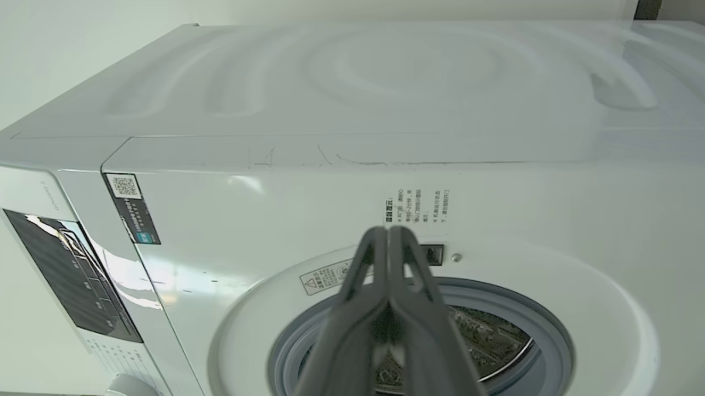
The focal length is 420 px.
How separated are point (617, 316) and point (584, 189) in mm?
183

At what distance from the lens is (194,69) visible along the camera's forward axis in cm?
49.4

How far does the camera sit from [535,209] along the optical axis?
303mm

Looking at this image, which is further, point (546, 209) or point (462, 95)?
point (462, 95)

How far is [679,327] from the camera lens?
1.198ft

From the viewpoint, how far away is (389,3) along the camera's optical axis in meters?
0.799

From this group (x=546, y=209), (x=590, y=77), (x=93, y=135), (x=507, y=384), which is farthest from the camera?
(x=507, y=384)

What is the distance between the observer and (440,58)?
514mm

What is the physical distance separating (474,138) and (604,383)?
13.96 inches

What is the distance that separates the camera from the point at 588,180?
28.7 centimetres

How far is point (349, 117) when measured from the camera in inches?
14.30

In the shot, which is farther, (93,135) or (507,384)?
(507,384)

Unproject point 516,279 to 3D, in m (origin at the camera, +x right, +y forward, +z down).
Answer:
(0.149, 0.370, 0.074)

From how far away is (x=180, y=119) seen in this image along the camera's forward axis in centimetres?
37.0

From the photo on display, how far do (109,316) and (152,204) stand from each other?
0.542ft

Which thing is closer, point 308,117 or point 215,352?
point 308,117

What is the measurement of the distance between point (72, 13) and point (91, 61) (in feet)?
0.306

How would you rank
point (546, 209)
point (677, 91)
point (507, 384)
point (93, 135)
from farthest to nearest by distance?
point (507, 384)
point (677, 91)
point (93, 135)
point (546, 209)

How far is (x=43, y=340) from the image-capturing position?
55.61 inches

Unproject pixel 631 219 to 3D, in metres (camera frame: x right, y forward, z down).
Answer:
(0.212, 0.302, 0.016)

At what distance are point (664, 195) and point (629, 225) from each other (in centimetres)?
3.2

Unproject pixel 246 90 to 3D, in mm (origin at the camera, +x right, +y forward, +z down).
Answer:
(-105, 430, -107)

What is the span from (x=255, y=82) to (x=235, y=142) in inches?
5.78
